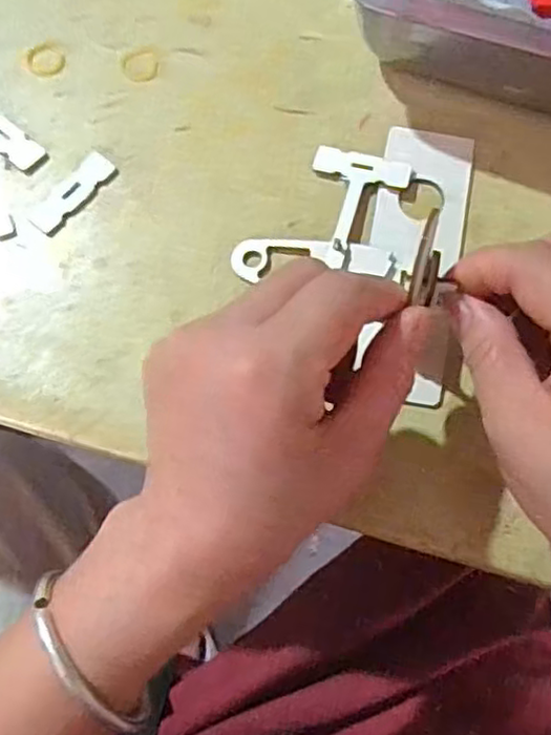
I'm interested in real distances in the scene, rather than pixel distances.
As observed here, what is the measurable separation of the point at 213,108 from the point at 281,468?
0.768 ft

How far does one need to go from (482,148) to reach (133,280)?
193mm

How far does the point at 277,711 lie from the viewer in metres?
0.437

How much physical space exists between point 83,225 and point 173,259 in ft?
0.165

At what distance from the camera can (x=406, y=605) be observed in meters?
0.473

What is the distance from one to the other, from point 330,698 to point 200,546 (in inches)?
10.25

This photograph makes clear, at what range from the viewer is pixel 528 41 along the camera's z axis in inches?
12.54

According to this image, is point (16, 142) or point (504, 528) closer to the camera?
point (504, 528)

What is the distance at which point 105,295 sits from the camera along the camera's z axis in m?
0.353

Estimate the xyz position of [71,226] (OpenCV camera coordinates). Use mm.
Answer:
(-100, -70, 369)

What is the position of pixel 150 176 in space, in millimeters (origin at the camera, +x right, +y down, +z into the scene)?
(-62, -96, 374)

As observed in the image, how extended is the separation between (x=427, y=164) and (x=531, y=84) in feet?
0.211

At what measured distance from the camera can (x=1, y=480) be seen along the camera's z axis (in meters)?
0.567

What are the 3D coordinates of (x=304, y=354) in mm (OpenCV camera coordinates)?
(10, -4, 221)

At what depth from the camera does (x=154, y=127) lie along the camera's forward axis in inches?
15.07

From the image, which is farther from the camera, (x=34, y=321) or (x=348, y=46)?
(x=348, y=46)

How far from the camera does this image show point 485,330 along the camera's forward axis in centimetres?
26.7

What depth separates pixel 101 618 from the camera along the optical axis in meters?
0.253

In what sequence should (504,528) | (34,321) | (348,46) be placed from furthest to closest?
(348,46), (34,321), (504,528)

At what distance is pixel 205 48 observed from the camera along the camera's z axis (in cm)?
39.9

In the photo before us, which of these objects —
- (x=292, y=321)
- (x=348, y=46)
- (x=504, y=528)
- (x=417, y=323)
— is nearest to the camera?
(x=292, y=321)

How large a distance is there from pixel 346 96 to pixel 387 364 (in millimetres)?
191
